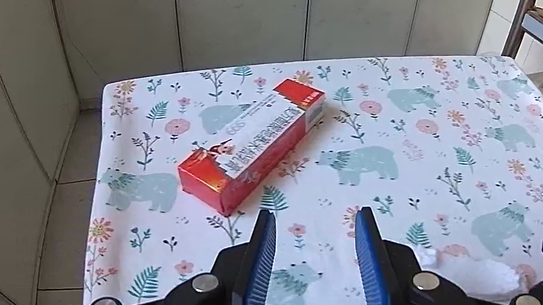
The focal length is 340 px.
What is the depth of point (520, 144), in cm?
31.2
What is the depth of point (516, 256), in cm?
21.1
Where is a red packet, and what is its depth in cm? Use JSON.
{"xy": [223, 173], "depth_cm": 21.5}
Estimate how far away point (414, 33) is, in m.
1.187
